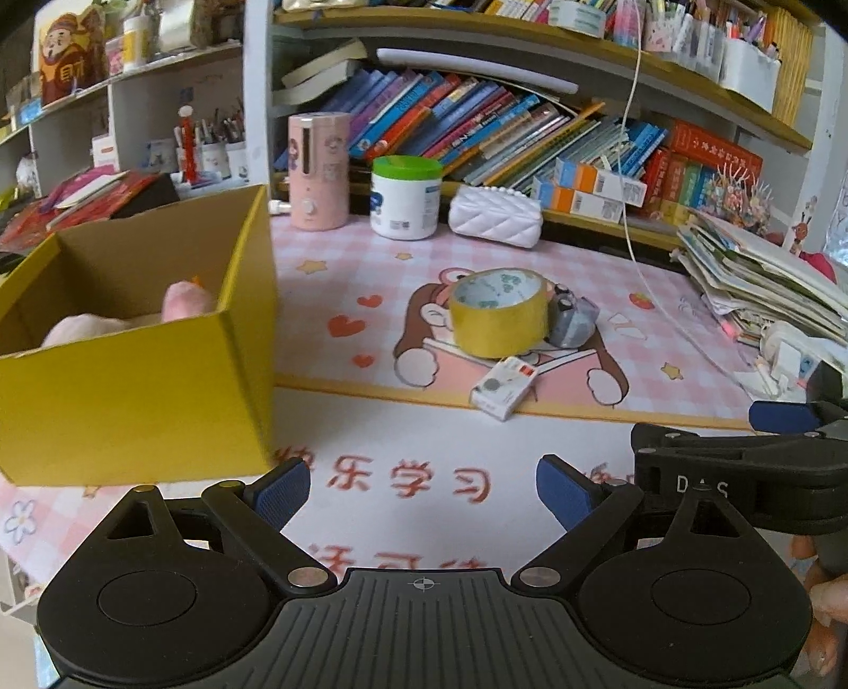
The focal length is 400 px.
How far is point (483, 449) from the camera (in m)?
0.26
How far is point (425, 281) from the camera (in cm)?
42.7
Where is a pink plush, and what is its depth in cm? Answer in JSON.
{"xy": [179, 305], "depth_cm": 26.2}
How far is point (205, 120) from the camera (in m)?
0.71
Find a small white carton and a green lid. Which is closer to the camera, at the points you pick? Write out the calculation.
Small white carton: pixel (504, 386), depth ≈ 28.8 cm
Green lid: pixel (406, 168), depth ≈ 45.0 cm
Comparison: 28.8 < 45.0
Closer to the camera: small white carton
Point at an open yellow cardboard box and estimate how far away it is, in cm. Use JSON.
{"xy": [132, 392], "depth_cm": 15.8}
